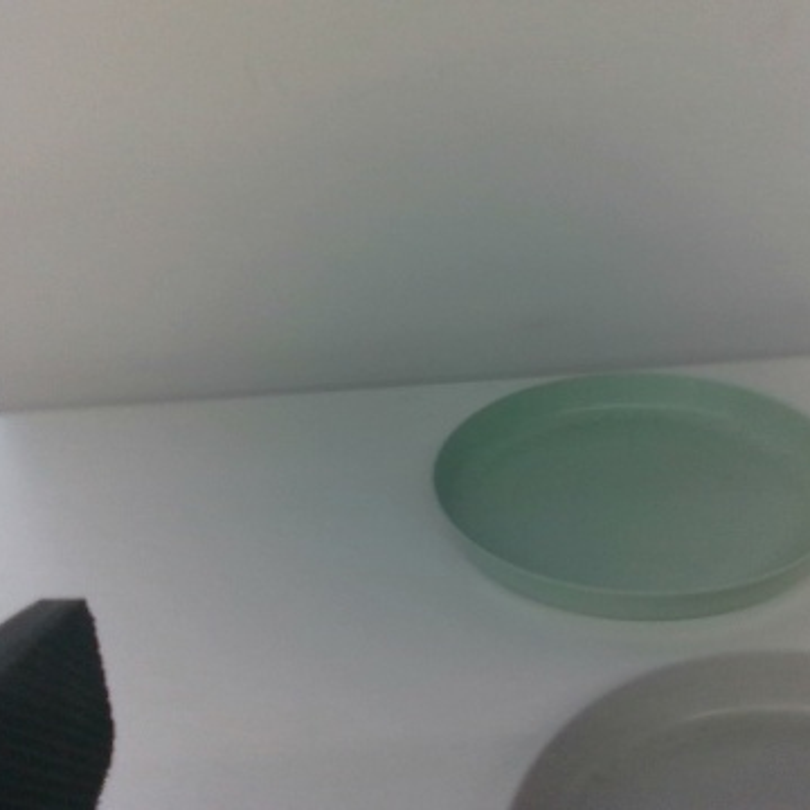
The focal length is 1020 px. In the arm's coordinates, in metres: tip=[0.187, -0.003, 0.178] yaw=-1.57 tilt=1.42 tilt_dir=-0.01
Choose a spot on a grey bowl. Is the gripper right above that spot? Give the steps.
Grey bowl: at (727, 743)
Where the gripper would land: below the picture
Offset right in the picture ≈ 0.089 m
Offset up in the picture ≈ 0.153 m
Picture right, in the arm's axes = (cos(yaw), sin(yaw)) = (cos(-1.57), sin(-1.57)) = (0.001, -1.000)
Picture up, in the arm's axes = (-sin(yaw), cos(yaw)) = (1.000, 0.001)
Move = offset right × picture right + offset up × picture up = 0.089 × (0.001, -1.000) + 0.153 × (1.000, 0.001) = (0.153, -0.089) m
New position = tip + move = (0.187, -0.003) + (0.153, -0.089) = (0.340, -0.092) m
Length of the move = √(0.153² + (-0.089)²) = 0.177 m
Lined up (within 0.02 m)? 0.177 ≥ 0.02, so no
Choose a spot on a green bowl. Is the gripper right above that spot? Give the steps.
Green bowl: at (644, 489)
Where the gripper would land: below the picture
Offset right in the picture ≈ 0.088 m
Offset up in the picture ≈ 0.313 m
Picture right, in the arm's axes = (cos(yaw), sin(yaw)) = (cos(-1.57), sin(-1.57)) = (0.001, -1.000)
Picture up, in the arm's axes = (-sin(yaw), cos(yaw)) = (1.000, 0.001)
Move = offset right × picture right + offset up × picture up = 0.088 × (0.001, -1.000) + 0.313 × (1.000, 0.001) = (0.313, -0.088) m
New position = tip + move = (0.187, -0.003) + (0.313, -0.088) = (0.500, -0.091) m
Length of the move = √(0.313² + (-0.088)²) = 0.325 m
Lined up (within 0.02 m)? 0.325 ≥ 0.02, so no
